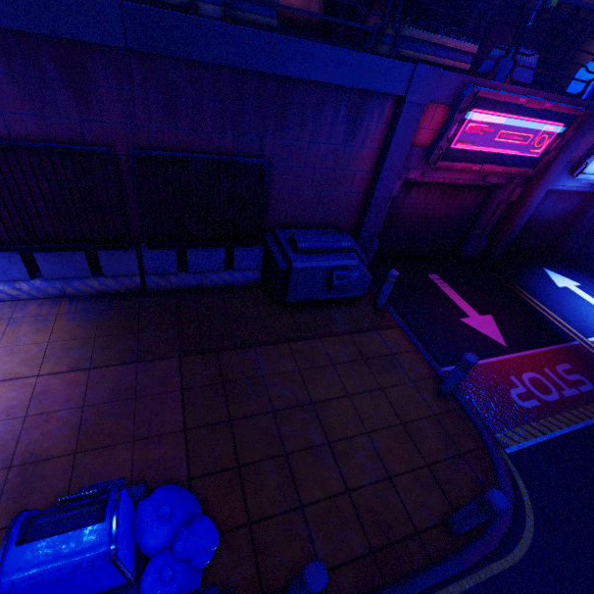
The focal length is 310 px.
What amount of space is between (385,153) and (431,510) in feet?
21.7

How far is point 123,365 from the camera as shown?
17.2 ft

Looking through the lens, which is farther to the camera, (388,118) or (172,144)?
(388,118)

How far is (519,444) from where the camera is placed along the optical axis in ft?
18.6

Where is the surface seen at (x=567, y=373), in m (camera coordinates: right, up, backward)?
(6.25, -1.79, -7.37)

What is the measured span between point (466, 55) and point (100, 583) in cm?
1005

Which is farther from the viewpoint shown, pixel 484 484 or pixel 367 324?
pixel 367 324

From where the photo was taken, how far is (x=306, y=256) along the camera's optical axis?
6.51 m

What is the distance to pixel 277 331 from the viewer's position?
648cm

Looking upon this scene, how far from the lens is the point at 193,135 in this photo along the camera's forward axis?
5.66 meters

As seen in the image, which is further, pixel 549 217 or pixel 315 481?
pixel 549 217

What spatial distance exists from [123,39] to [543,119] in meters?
8.53

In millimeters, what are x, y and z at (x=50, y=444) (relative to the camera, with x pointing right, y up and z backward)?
(-3315, -1983, -4135)

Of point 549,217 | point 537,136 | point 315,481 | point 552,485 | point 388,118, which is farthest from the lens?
point 549,217

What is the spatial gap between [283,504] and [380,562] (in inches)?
52.5

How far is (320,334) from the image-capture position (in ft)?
21.8

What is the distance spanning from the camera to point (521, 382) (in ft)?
22.6

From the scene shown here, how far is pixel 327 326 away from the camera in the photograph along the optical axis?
6.87 metres

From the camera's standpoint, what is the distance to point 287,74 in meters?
5.28

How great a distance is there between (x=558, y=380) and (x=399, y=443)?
15.5 feet

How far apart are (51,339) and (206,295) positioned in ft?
9.35

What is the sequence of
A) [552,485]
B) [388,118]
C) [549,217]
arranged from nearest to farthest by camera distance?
[552,485] < [388,118] < [549,217]

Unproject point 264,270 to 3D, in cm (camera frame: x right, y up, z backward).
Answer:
(-79, 63, -740)
